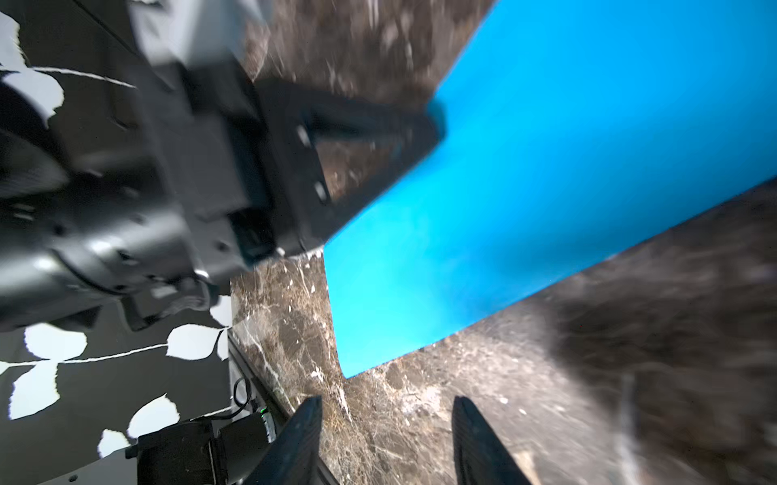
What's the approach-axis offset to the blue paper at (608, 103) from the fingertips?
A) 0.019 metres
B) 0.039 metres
B
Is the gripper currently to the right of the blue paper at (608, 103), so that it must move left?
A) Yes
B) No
B
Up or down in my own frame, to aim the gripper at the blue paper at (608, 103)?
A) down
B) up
B
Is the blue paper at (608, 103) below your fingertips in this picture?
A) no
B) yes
A
